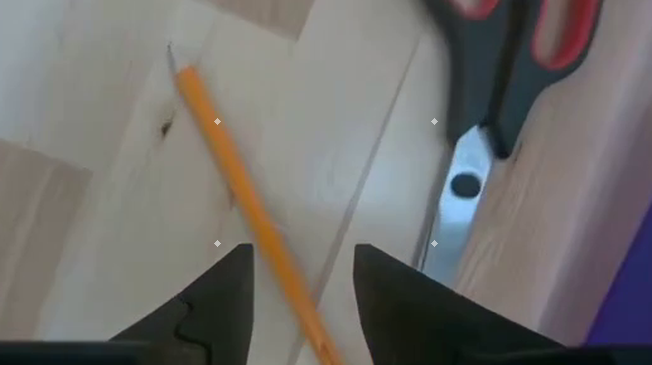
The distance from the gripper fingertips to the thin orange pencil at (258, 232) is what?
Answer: 43 millimetres.
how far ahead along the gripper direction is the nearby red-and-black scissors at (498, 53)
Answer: About 64 millimetres along the axis.
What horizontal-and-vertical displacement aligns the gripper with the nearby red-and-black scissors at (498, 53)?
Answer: I'd say 76 millimetres right and 50 millimetres up.
